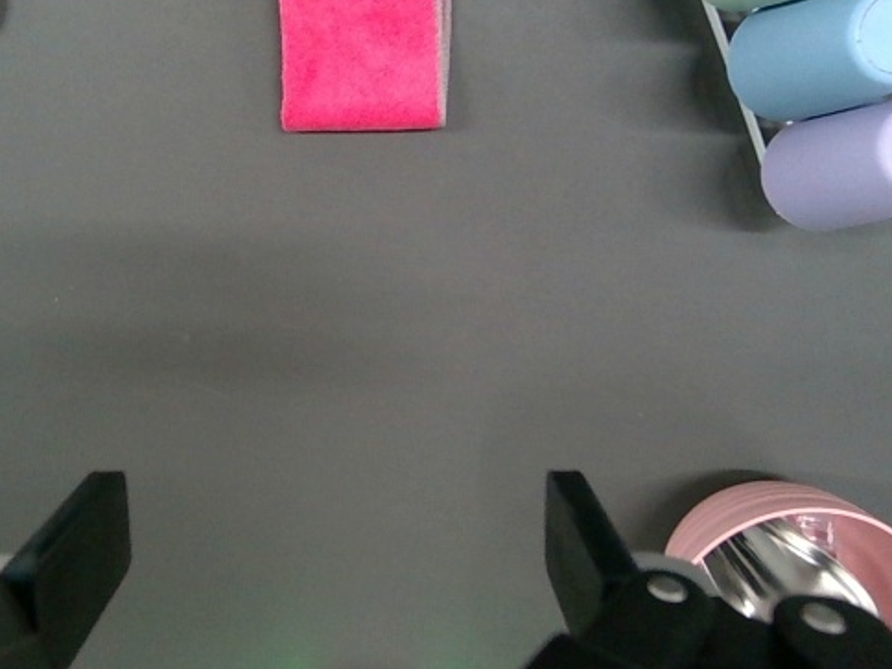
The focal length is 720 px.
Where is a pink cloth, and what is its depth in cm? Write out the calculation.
Pixel: (367, 21)
Edges: (282, 44), (448, 44)
Size in pixels = 448 - 282 = 166 px
Real size: about 12.0 cm
Distance = focal length * real size / size in pixels = 720 * 12.0 / 166 = 52.0 cm
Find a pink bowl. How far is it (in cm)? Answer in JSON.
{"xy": [883, 559], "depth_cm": 53.6}
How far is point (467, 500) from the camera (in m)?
0.619
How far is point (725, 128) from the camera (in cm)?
53.1
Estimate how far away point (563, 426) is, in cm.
59.7
